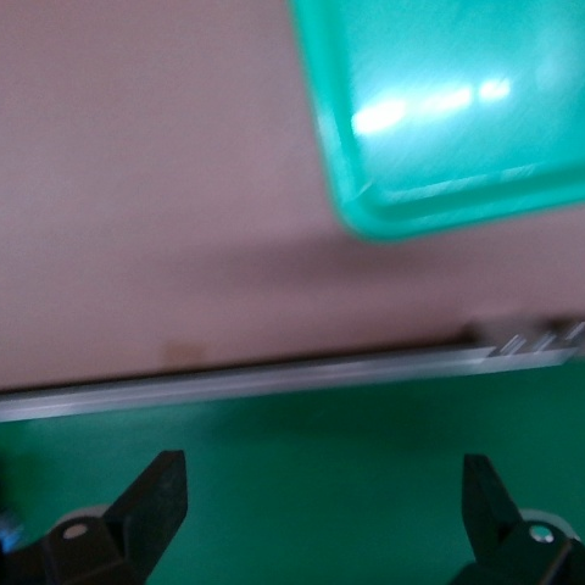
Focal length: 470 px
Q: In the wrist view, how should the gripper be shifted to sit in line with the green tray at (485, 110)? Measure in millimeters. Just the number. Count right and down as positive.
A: [+83, -151]
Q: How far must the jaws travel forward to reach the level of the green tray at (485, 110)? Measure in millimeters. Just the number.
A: 120
